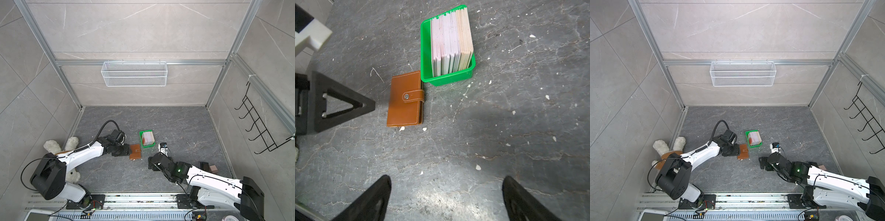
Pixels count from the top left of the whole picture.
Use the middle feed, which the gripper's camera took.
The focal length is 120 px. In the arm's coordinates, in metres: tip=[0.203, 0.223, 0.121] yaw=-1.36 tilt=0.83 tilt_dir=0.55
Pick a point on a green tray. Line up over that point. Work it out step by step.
Green tray: pixel (448, 78)
Where the gripper would land: (469, 166)
Error right in the picture ≈ -0.025 m
Error up in the picture ≈ 0.136 m
Picture right, in the arm's axes = (cos(yaw), sin(yaw)) = (cos(-1.36), sin(-1.36)) = (0.209, -0.978)
Picture up, in the arm's axes = (-sin(yaw), cos(yaw)) = (0.978, 0.209)
Move = error right * picture right + error up * picture up = -0.025 * (0.209, -0.978) + 0.136 * (0.978, 0.209) = (0.128, 0.053) m
Target = tip + move = (0.203, 0.223) + (0.128, 0.053) = (0.331, 0.276) m
Length of the move = sqrt(0.128^2 + 0.053^2) = 0.139 m
Lined up already (within 0.02 m)? 0.139 >= 0.02, so no
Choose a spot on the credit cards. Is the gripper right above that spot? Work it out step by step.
Credit cards: pixel (449, 44)
Where the gripper would land: (469, 166)
Error right in the picture ≈ -0.012 m
Error up in the picture ≈ 0.176 m
Picture right, in the arm's axes = (cos(yaw), sin(yaw)) = (cos(-1.36), sin(-1.36)) = (0.209, -0.978)
Picture up, in the arm's axes = (-sin(yaw), cos(yaw)) = (0.978, 0.209)
Move = error right * picture right + error up * picture up = -0.012 * (0.209, -0.978) + 0.176 * (0.978, 0.209) = (0.170, 0.049) m
Target = tip + move = (0.203, 0.223) + (0.170, 0.049) = (0.373, 0.272) m
Length of the move = sqrt(0.170^2 + 0.049^2) = 0.177 m
Lined up (within 0.02 m)? 0.177 >= 0.02, so no
